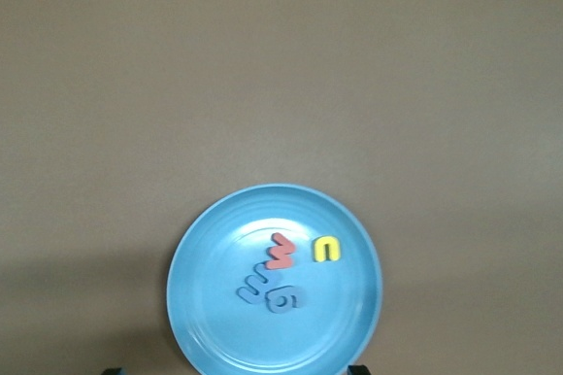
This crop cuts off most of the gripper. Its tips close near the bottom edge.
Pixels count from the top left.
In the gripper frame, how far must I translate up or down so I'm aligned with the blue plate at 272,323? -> Shift 4.7 centimeters down.
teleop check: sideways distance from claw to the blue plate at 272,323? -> About 2.2 centimeters to the right, I think.
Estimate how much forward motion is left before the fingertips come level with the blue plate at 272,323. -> Approx. 19.1 centimeters.
